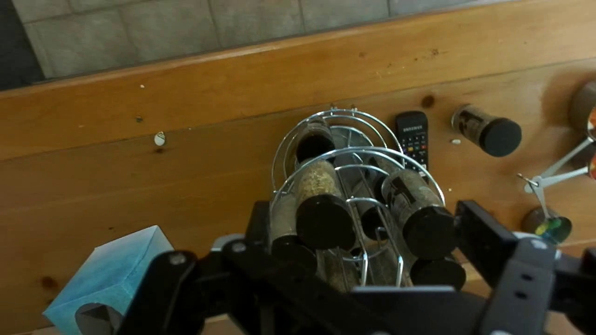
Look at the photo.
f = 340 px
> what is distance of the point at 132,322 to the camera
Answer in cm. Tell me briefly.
Roughly 8.3 centimetres.
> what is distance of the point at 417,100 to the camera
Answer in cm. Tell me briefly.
Roughly 45.7 centimetres.
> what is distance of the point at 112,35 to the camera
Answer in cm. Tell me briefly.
Roughly 117.3 centimetres.
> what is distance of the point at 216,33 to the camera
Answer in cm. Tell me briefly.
Roughly 118.6 centimetres.
